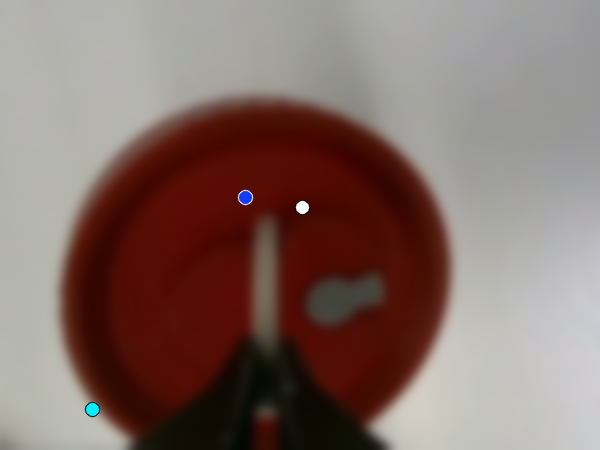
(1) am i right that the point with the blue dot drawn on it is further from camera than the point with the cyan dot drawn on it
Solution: No.
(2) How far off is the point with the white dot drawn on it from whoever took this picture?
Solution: ~15.2cm.
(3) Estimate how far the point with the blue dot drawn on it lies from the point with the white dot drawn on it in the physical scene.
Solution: ~1.6cm.
